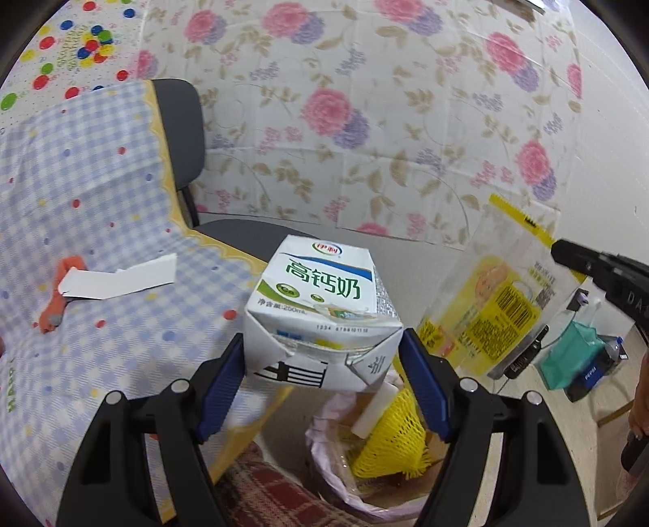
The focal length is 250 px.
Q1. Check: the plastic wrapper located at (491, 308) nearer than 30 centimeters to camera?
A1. yes

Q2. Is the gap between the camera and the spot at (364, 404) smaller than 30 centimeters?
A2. no

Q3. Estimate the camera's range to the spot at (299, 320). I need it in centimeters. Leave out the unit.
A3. 9.5

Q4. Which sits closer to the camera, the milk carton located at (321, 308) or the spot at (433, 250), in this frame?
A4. milk carton located at (321, 308)

